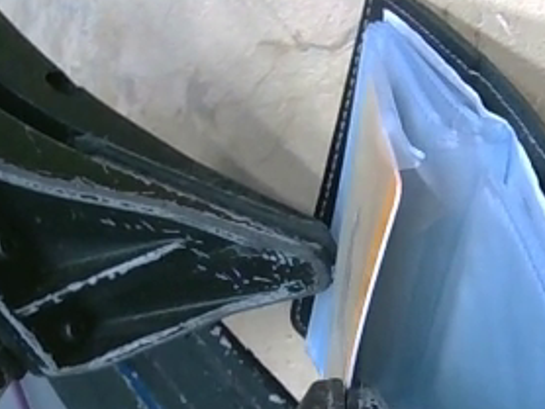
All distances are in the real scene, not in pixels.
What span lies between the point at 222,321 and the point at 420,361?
122 mm

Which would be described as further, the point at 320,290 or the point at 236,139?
the point at 236,139

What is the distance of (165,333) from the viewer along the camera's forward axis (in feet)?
0.667

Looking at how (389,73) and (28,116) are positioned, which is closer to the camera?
(389,73)

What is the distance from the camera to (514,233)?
0.143 m

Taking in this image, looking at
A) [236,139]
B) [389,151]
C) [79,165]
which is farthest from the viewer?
[236,139]

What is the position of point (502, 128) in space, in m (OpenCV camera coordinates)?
(0.045, -0.015, 0.151)

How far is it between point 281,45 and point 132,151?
5.9cm

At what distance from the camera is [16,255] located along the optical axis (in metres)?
0.201

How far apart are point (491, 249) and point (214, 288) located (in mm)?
79

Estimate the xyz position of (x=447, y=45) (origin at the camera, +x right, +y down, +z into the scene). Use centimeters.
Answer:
(3.8, -3.4, 16.8)

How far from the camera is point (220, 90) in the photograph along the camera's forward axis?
10.18 inches

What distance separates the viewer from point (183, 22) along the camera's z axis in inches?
10.83

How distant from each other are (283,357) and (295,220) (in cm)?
6.9

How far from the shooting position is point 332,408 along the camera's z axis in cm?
12.2

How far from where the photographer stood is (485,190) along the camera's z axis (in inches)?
5.94

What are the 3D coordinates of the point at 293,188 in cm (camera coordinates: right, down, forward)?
(0.6, -0.4, 23.0)

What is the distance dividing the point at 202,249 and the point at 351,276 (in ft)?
0.130

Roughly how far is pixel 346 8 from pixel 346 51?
0.011 meters

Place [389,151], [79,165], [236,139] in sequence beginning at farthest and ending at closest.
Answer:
1. [236,139]
2. [79,165]
3. [389,151]

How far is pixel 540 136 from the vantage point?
151mm

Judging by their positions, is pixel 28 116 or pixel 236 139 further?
pixel 236 139

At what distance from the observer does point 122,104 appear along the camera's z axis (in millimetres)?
324
